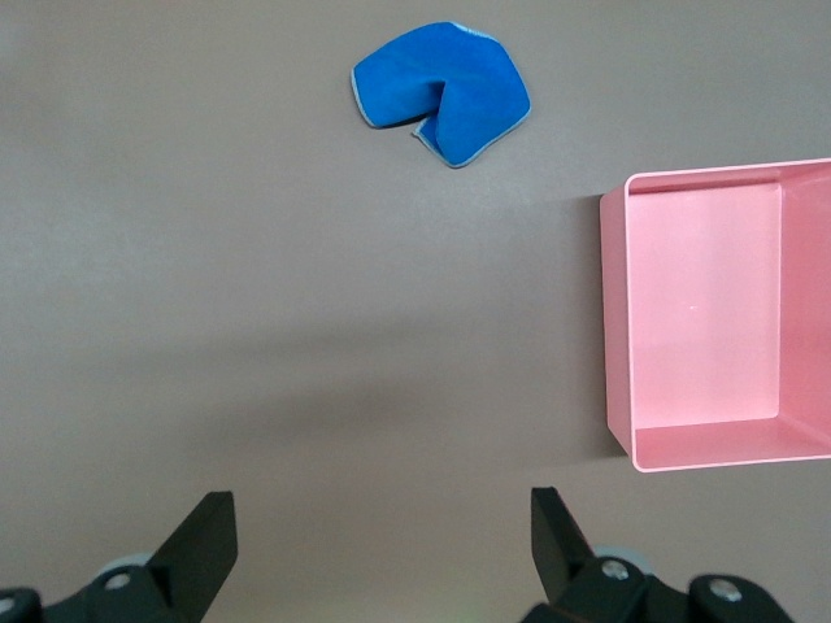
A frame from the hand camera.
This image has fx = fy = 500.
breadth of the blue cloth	0.15m.
